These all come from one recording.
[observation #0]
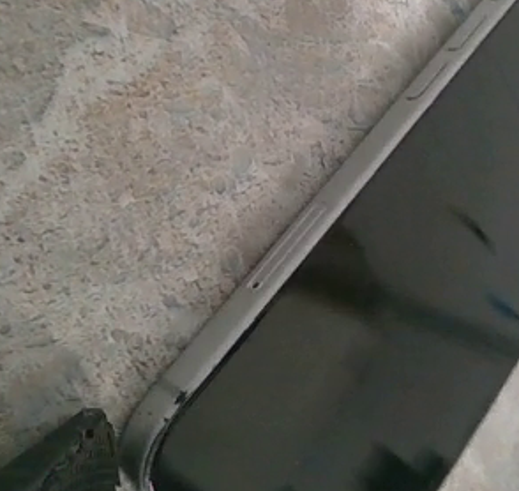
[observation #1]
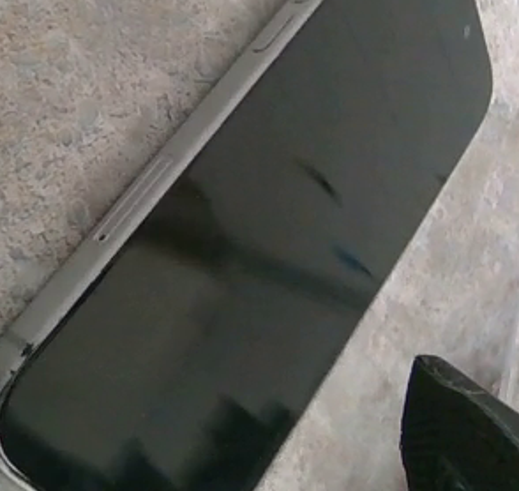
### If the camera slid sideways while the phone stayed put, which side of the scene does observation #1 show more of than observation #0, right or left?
right

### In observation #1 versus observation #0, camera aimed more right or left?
right

